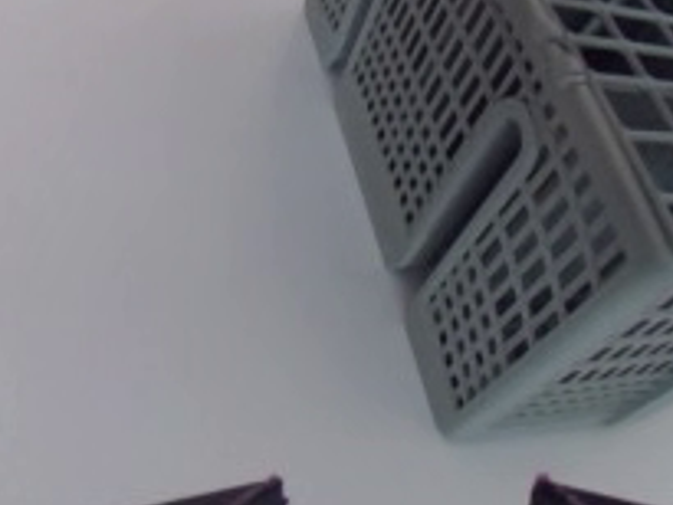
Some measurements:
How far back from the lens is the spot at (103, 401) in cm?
21.1cm
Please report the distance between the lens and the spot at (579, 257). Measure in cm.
16.7cm
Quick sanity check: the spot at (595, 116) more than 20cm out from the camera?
Nope
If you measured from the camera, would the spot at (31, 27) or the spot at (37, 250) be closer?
The spot at (37, 250)
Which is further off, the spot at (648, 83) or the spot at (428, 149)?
The spot at (428, 149)
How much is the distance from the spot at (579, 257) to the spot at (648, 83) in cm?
4.5cm
